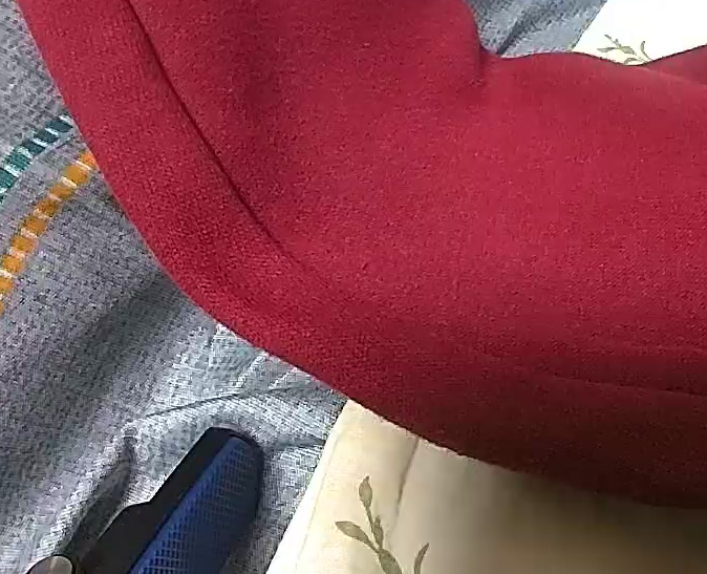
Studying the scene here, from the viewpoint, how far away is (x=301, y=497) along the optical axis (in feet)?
0.349

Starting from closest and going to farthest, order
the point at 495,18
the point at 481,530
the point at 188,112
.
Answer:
1. the point at 481,530
2. the point at 188,112
3. the point at 495,18

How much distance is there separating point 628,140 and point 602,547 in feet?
0.237

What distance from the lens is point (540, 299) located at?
9.9cm

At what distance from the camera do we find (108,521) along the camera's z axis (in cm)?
11.0

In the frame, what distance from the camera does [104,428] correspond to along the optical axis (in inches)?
4.49

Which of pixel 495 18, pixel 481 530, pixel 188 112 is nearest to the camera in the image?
pixel 481 530

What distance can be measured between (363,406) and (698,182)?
0.229 ft

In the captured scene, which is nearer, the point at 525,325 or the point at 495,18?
the point at 525,325

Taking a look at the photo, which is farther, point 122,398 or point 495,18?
point 495,18

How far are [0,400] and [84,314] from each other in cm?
2.3

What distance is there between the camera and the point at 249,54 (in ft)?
0.389

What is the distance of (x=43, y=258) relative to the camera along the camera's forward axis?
0.356 ft

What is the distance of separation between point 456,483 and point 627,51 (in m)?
0.135

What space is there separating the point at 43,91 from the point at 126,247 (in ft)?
0.112

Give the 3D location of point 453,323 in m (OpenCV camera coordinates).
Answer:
(0.016, 0.006, 0.102)

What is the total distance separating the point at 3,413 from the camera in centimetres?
10.2

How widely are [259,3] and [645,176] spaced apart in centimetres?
8.2

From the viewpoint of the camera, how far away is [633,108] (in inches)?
4.45

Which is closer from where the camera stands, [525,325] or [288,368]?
[525,325]

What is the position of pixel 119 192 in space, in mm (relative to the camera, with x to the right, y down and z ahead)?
(-45, -17, 115)

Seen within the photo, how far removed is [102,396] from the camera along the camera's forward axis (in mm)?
115

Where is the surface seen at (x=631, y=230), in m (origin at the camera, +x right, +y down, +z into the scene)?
(0.046, -0.009, 0.099)
